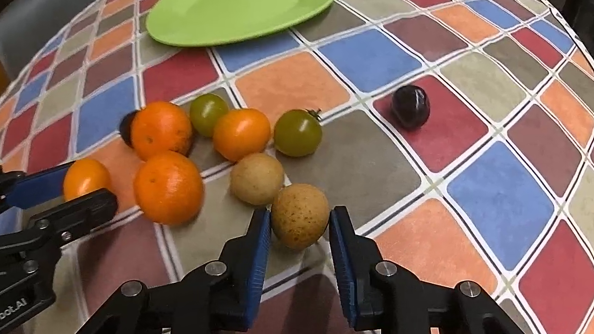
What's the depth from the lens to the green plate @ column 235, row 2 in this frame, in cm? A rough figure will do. Around 30 centimetres.
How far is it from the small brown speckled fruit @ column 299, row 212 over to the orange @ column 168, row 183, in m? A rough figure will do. Around 0.07 metres.
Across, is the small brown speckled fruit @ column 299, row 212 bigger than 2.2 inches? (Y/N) N.
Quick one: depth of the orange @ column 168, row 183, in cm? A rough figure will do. Around 13 centimetres.
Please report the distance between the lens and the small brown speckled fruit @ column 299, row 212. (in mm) Around 113 millimetres.
